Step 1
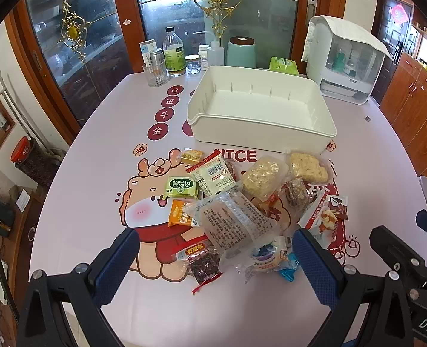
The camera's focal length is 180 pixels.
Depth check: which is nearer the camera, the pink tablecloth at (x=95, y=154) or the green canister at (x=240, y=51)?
pink tablecloth

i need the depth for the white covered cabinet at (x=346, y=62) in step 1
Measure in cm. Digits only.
40.9

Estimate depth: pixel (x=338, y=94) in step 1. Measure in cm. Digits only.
51.4

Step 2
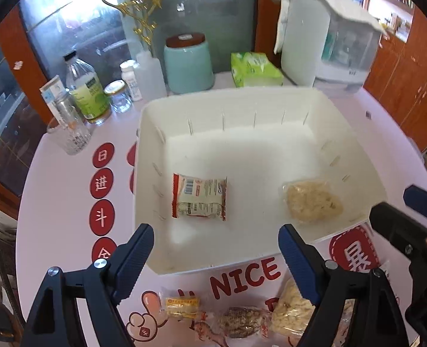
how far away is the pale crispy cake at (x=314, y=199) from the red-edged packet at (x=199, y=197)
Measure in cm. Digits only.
15.9

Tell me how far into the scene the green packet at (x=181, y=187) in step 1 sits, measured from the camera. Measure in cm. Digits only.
33.2

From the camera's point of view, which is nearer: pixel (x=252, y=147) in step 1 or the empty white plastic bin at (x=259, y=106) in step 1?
pixel (x=252, y=147) in step 1

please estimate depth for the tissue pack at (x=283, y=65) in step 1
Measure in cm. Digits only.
51.4

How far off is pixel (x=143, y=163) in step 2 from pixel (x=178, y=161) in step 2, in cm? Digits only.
8.9

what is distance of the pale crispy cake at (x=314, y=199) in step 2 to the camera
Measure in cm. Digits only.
22.5

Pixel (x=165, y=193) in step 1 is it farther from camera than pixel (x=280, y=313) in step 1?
Yes

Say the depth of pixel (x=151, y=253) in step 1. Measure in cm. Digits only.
28.2

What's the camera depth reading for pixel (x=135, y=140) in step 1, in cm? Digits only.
43.4

